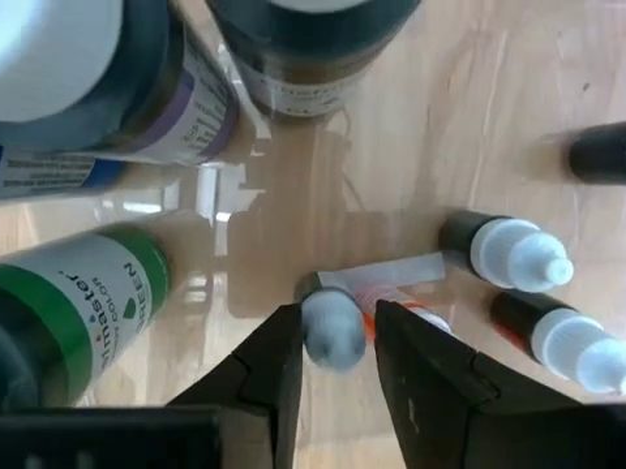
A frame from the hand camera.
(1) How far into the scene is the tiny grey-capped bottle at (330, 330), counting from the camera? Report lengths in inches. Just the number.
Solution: 3.8
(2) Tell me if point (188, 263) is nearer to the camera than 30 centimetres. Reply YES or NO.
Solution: YES
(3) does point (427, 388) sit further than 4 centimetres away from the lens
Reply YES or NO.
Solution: YES
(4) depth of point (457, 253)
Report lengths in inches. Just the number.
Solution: 4.9
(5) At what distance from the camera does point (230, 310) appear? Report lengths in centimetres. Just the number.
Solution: 14.1
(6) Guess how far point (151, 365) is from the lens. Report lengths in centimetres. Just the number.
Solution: 14.2
